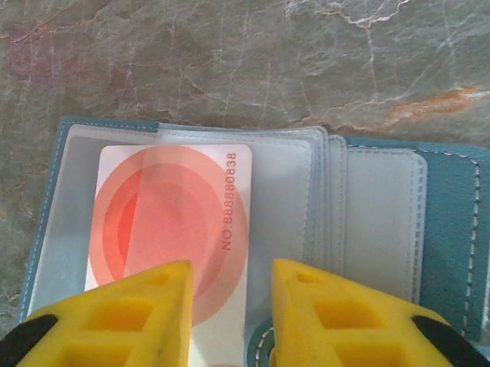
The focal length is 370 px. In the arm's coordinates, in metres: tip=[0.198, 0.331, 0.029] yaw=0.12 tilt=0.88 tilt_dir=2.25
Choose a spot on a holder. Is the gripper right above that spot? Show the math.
Holder: at (463, 227)
Spot straight below the gripper: (242, 275)
Offset right in the image ≈ 0.052 m
Offset up in the image ≈ 0.012 m
Image right, in the arm's axes = (cos(yaw), sin(yaw)) = (cos(0.12), sin(0.12)) = (0.993, 0.120)
Image up, in the arm's axes = (-sin(yaw), cos(yaw)) = (-0.120, 0.993)
Move = offset right × image right + offset up × image up = 0.052 × (0.993, 0.120) + 0.012 × (-0.120, 0.993) = (0.050, 0.018) m
New position = tip + move = (0.198, 0.331) + (0.050, 0.018) = (0.248, 0.349) m
Length of the move = √(0.050² + 0.018²) = 0.053 m
Lined up (within 0.02 m)? 0.053 ≥ 0.02, so no
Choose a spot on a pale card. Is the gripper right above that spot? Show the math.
Pale card: at (172, 218)
Spot straight below the gripper: (242, 275)
Offset right in the image ≈ -0.020 m
Offset up in the image ≈ 0.016 m
Image right, in the arm's axes = (cos(yaw), sin(yaw)) = (cos(0.12), sin(0.12)) = (0.993, 0.120)
Image up, in the arm's axes = (-sin(yaw), cos(yaw)) = (-0.120, 0.993)
Move = offset right × image right + offset up × image up = -0.020 × (0.993, 0.120) + 0.016 × (-0.120, 0.993) = (-0.022, 0.013) m
New position = tip + move = (0.198, 0.331) + (-0.022, 0.013) = (0.176, 0.344) m
Length of the move = √((-0.022)² + 0.013²) = 0.026 m
Lined up (within 0.02 m)? 0.026 ≥ 0.02, so no
